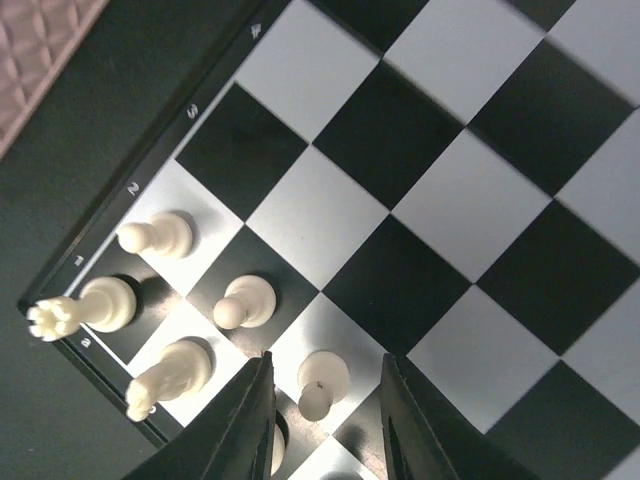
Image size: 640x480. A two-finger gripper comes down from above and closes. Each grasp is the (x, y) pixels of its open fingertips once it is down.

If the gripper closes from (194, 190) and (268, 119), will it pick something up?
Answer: No

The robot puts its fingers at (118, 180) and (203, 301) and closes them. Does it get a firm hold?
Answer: Yes

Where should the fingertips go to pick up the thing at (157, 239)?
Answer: [[129, 264], [204, 201]]

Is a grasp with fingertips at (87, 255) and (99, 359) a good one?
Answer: Yes

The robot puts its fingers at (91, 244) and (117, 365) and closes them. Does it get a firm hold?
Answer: Yes

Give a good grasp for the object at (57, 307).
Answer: [[88, 247], [120, 361]]

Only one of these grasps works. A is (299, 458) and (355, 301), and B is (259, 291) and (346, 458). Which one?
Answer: A

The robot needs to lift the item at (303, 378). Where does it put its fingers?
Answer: [[311, 430], [335, 331]]

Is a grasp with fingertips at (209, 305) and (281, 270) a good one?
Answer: Yes

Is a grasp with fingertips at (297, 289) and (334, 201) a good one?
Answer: No

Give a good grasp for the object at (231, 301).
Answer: [[225, 236], [279, 365]]

